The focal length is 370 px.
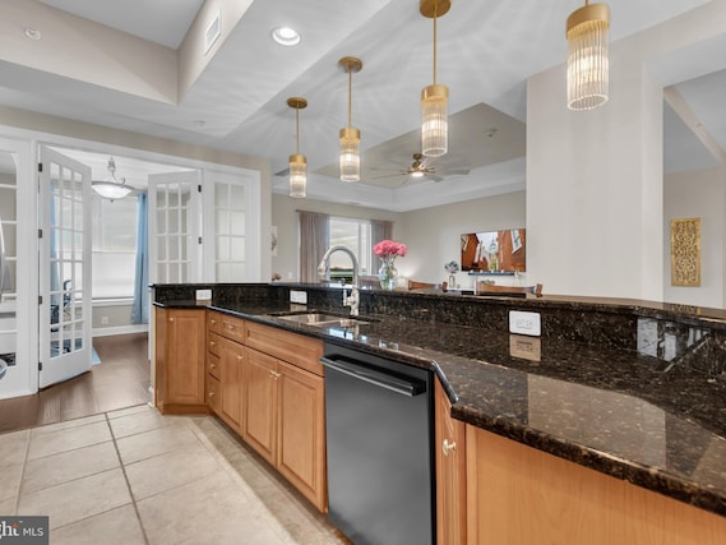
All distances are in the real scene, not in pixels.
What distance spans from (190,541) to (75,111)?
3684 mm

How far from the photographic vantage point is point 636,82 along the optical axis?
7.33 ft

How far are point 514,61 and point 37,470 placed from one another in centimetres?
389

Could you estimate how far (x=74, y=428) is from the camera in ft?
9.11

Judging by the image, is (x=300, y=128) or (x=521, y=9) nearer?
(x=521, y=9)

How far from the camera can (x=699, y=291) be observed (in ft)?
16.9

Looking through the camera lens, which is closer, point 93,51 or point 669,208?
point 93,51

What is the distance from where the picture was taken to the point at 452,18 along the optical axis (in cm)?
207

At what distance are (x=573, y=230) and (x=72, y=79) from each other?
3.56 m

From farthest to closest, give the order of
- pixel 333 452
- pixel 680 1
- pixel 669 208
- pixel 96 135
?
pixel 669 208
pixel 96 135
pixel 680 1
pixel 333 452

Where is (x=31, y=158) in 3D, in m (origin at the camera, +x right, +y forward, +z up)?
(-3.04, 3.48, 1.04)

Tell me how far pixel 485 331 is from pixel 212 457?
188 centimetres

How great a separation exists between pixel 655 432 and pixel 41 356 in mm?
4653

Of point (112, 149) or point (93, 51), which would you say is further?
point (112, 149)

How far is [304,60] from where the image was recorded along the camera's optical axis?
2.34 metres

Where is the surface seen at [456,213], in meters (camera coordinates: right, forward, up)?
(1.89, 7.55, 1.19)

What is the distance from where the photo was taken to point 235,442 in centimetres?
255

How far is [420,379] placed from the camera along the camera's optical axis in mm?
1179

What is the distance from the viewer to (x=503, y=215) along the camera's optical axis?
675 centimetres

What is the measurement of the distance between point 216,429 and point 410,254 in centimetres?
638

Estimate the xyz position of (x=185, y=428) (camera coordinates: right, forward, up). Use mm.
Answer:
(-1309, 2783, -1151)

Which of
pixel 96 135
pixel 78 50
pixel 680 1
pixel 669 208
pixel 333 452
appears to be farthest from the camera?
pixel 669 208

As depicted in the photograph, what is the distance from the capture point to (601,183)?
7.73 feet
